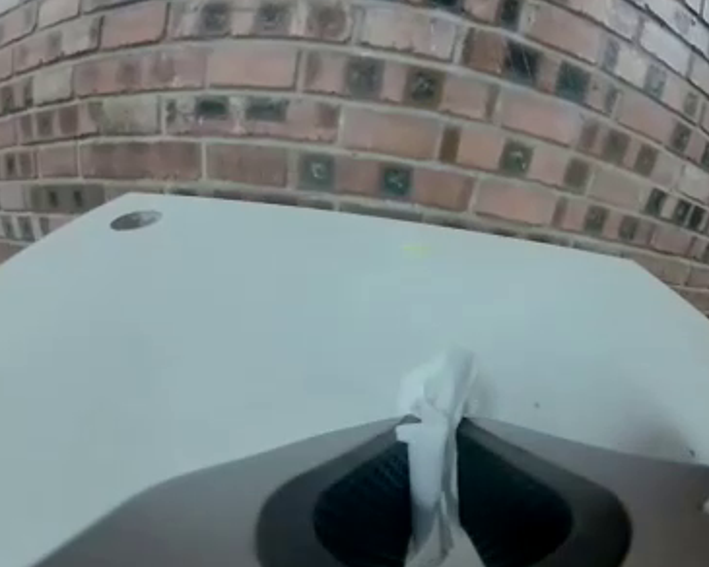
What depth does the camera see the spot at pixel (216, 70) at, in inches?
About 12.1 in.
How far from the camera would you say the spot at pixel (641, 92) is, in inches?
About 9.3 in.
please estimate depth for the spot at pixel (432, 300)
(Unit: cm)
About 23.1 cm.
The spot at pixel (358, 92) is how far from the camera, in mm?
About 308 mm.
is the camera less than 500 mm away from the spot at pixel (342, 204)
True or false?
True.
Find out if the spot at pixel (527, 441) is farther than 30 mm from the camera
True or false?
True.
